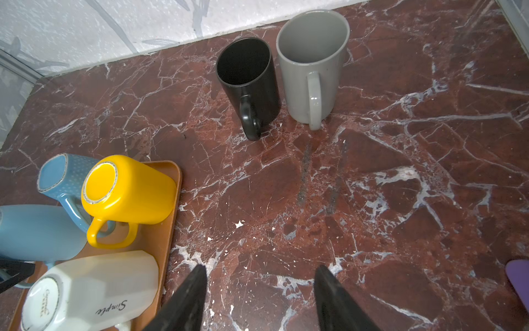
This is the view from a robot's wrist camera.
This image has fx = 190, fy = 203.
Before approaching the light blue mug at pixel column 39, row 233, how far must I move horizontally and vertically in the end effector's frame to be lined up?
Left: 315 millimeters, then down: 115 millimeters.
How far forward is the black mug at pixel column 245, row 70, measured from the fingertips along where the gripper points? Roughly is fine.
268 millimeters.
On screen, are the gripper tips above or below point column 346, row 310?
Above.
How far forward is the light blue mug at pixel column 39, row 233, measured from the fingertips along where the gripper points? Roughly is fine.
142 millimeters.
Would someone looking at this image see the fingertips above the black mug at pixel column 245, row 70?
No.
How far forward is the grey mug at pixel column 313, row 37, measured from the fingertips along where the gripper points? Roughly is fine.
228 millimeters.
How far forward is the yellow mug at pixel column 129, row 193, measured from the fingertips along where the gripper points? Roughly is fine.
137 millimeters.
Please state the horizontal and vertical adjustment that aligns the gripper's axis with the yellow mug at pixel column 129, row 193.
Left: 160 millimeters, then down: 47 millimeters.
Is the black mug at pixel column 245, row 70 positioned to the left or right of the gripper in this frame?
Left.
